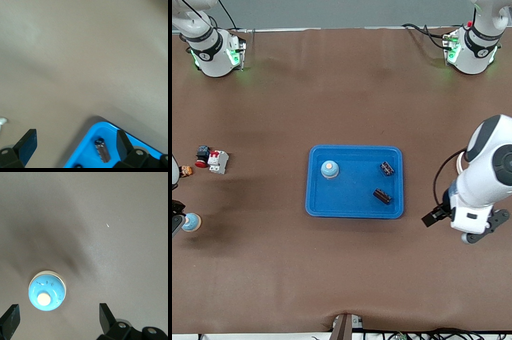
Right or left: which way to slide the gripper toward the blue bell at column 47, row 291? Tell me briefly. My answer: left.
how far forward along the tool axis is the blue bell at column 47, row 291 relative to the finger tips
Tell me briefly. 3.7 cm forward.
